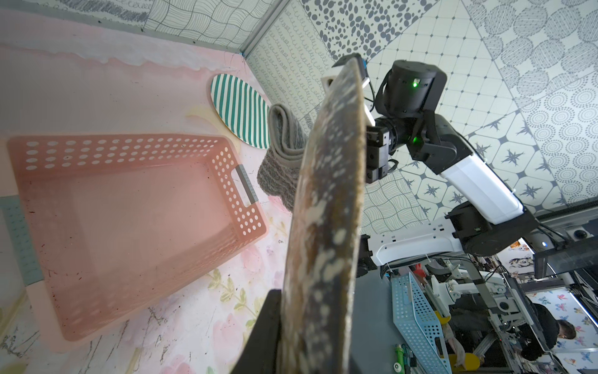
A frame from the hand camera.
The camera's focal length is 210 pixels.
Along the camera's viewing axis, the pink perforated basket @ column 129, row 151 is 32.3 cm out.
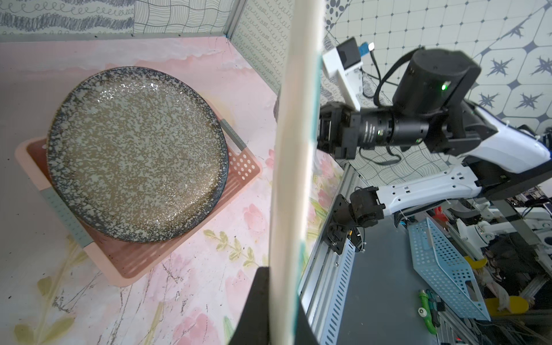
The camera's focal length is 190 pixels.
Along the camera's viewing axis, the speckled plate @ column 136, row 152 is 31.6 cm out.
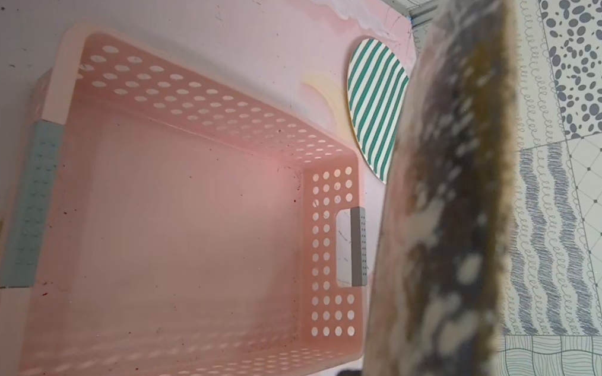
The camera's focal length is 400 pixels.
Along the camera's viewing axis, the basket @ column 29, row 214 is 23.2 cm out.
